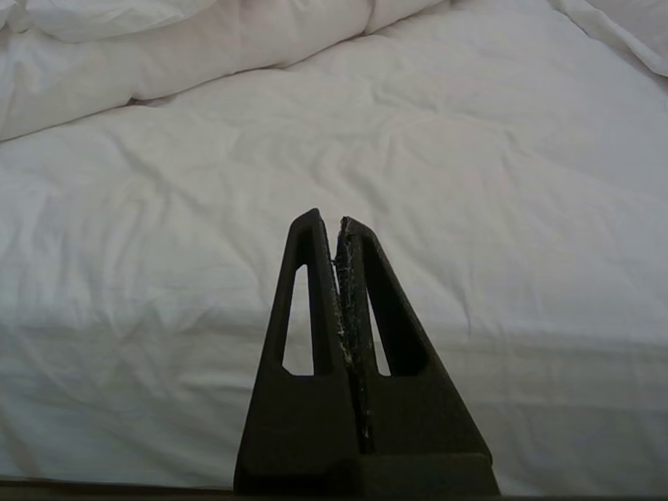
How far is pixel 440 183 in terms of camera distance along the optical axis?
43.8cm

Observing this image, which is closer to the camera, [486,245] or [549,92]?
[486,245]

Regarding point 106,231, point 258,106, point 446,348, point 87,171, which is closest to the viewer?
point 446,348

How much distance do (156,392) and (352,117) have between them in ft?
1.164

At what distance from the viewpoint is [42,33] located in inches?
18.70

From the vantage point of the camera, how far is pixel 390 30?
2.499 ft

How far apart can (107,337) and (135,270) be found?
5.6 centimetres

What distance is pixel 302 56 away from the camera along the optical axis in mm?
660

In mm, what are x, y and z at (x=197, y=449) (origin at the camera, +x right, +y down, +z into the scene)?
(-124, 181, 417)

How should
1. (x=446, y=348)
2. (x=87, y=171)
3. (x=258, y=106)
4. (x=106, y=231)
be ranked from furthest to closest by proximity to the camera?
1. (x=258, y=106)
2. (x=87, y=171)
3. (x=106, y=231)
4. (x=446, y=348)

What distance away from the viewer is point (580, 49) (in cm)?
68.8

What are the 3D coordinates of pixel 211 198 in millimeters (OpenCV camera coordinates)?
(-108, -45, 406)

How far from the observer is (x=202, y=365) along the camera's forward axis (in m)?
0.364

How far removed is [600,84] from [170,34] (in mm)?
519

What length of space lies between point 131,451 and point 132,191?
0.243m

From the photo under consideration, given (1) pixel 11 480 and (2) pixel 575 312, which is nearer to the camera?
(2) pixel 575 312

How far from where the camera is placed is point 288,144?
491 millimetres

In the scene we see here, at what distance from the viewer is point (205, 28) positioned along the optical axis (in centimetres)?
55.8

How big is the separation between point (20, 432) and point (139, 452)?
0.113 metres

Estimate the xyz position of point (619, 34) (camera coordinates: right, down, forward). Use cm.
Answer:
(38.7, -29.5, 67.1)

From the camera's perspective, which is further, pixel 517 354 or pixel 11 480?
pixel 11 480

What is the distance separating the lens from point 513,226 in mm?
399

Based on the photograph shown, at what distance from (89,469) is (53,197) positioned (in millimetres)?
267
